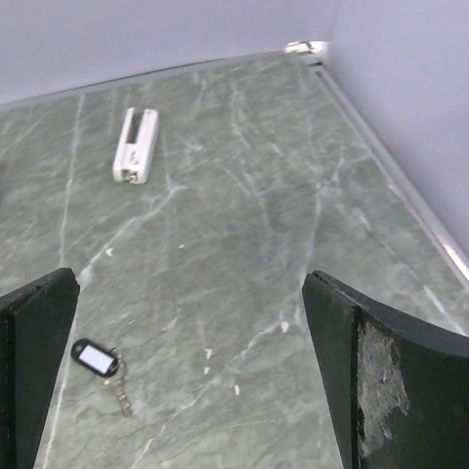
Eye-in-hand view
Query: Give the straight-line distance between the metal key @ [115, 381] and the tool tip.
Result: Approximately 23.6 cm.
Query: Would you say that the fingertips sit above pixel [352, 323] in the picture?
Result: Yes.
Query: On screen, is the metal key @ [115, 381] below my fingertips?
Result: Yes.
